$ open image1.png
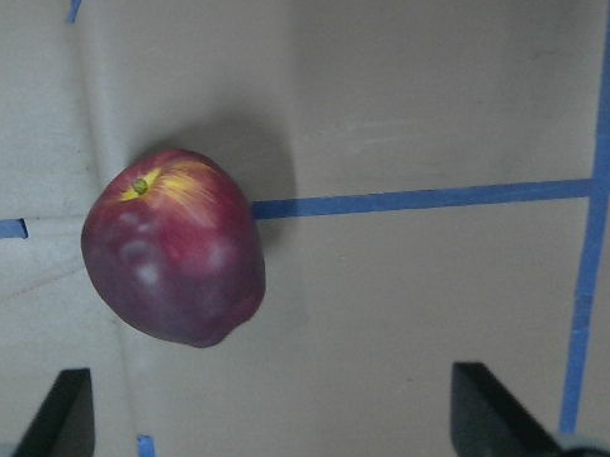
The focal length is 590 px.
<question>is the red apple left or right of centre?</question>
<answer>left</answer>
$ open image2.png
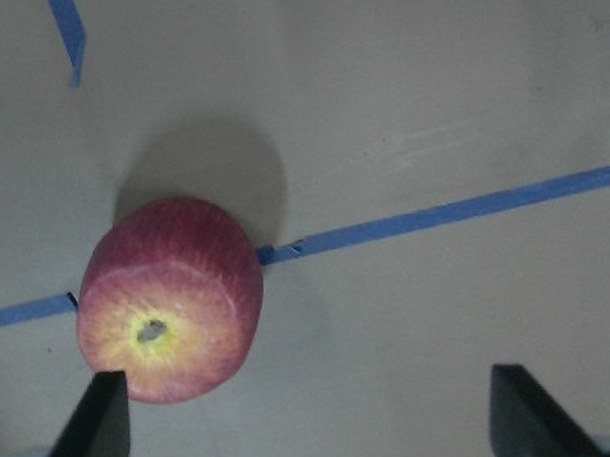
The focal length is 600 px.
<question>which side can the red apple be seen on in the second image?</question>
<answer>left</answer>
